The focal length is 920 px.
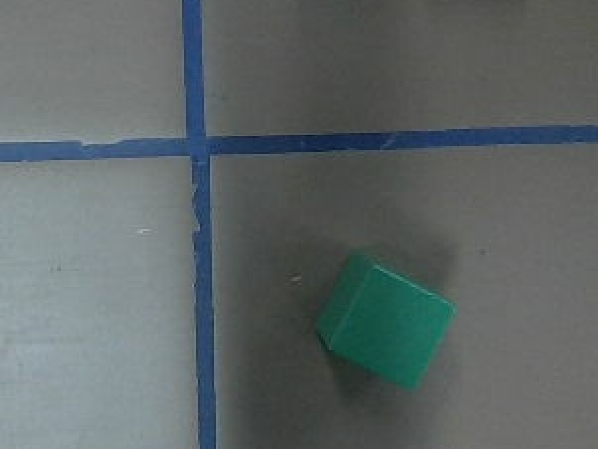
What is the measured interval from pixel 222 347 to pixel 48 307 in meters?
0.098

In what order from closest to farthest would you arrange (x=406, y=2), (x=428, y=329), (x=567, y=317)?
(x=428, y=329) → (x=406, y=2) → (x=567, y=317)

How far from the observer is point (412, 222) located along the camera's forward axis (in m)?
0.511

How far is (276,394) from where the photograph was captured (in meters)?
0.513

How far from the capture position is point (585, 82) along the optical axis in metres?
0.514

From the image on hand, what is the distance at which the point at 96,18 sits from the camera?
18.70 inches

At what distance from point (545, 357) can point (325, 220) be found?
0.475 ft

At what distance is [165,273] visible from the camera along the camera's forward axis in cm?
49.6

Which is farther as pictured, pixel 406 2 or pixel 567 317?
pixel 567 317

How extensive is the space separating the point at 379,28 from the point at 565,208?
14.1 cm

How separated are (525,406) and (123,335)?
0.227 meters

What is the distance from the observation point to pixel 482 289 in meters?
0.521

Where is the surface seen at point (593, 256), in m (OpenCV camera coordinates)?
(0.159, 0.017, 0.527)

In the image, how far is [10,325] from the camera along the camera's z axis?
48.8cm

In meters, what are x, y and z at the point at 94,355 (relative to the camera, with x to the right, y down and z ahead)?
(-0.113, 0.072, 0.496)

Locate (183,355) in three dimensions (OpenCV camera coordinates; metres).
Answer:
(-0.064, 0.072, 0.503)

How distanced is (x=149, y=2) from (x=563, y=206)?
9.79 inches

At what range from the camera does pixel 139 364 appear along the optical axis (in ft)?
1.642

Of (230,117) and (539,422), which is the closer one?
(230,117)

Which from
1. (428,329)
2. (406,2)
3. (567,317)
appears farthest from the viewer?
(567,317)

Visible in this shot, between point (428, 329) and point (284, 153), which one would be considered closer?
point (428, 329)

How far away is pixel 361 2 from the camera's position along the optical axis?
19.41 inches

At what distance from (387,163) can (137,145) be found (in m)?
0.135
